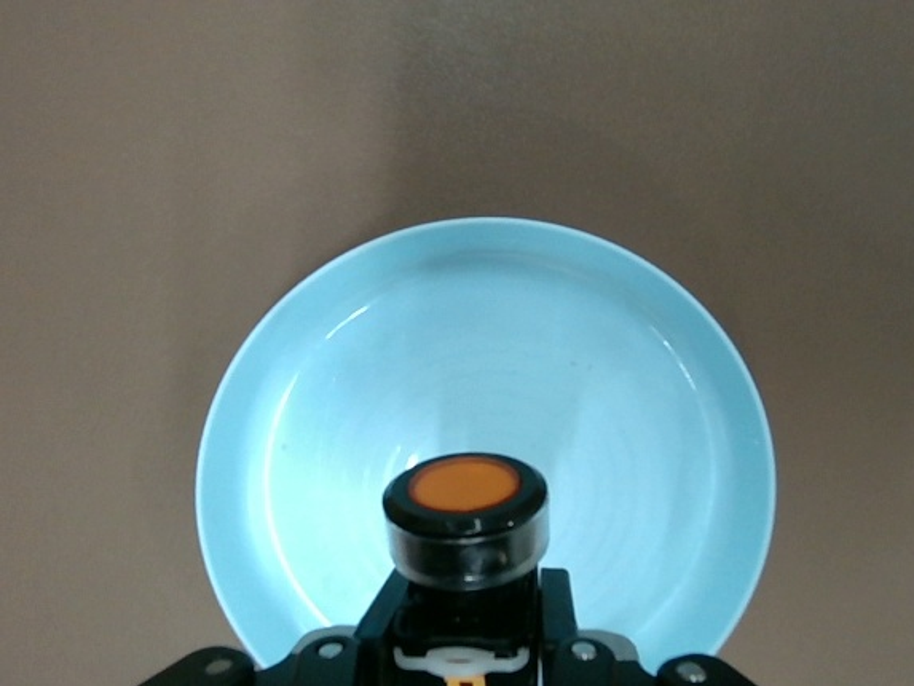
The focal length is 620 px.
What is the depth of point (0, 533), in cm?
21.2
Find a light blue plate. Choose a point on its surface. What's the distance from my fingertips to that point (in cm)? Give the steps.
Where the fingertips would meet: at (476, 623), depth ≈ 16.4 cm
Light blue plate: at (530, 342), depth ≈ 20.3 cm
Ahead = object depth - fingertip depth = 20.3 - 16.4 = 3.9 cm
Right of the fingertips ≈ 1.5 cm
Down from the fingertips ≈ -7.8 cm
Total distance = sqrt(ahead^2 + right^2 + down^2) = sqrt(3.9^2 + 1.5^2 + (-7.8)^2) = 8.8 cm
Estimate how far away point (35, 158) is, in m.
0.190
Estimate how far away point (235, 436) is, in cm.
19.9
